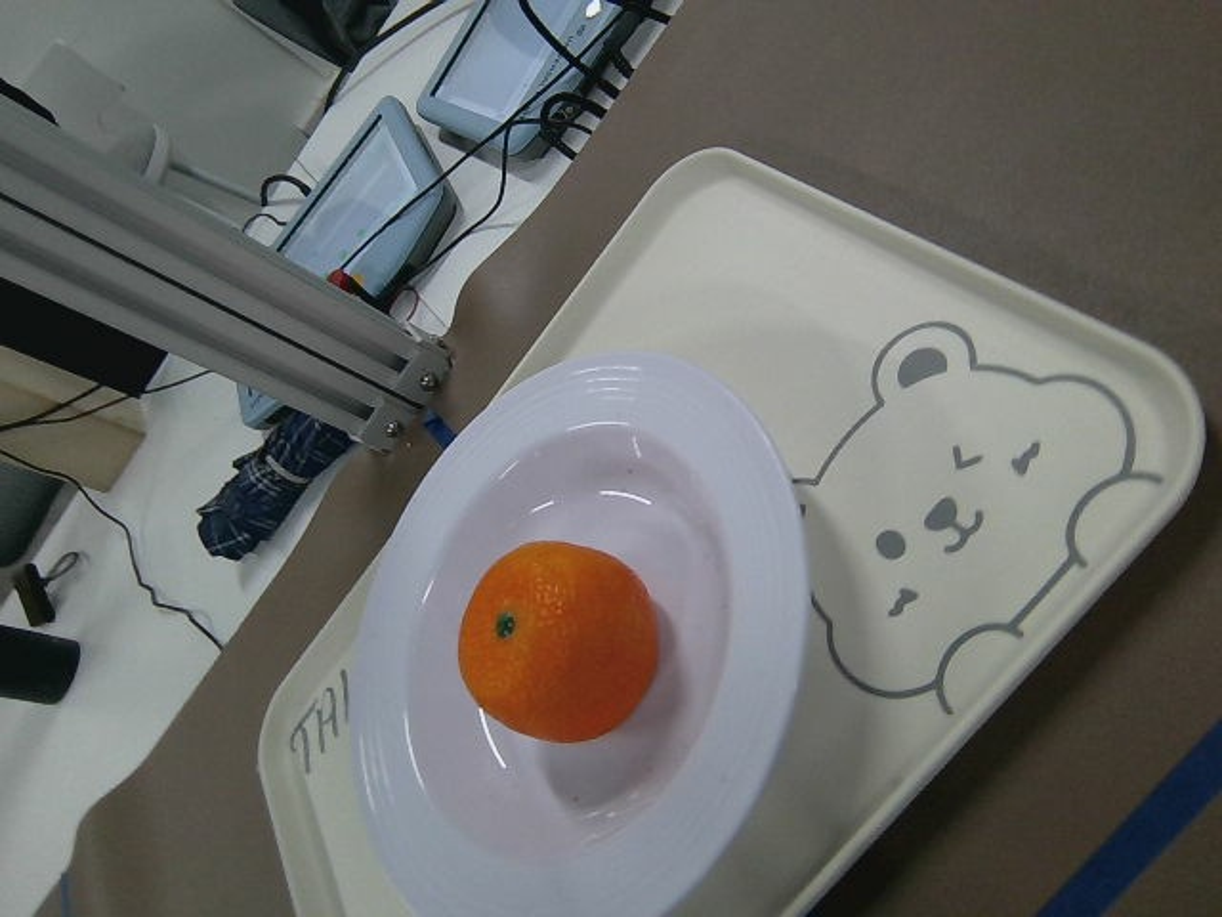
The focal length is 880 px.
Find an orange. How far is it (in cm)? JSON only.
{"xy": [558, 639], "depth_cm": 27.2}
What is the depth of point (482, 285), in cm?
49.1
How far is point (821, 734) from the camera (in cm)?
27.7
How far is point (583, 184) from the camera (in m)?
0.471
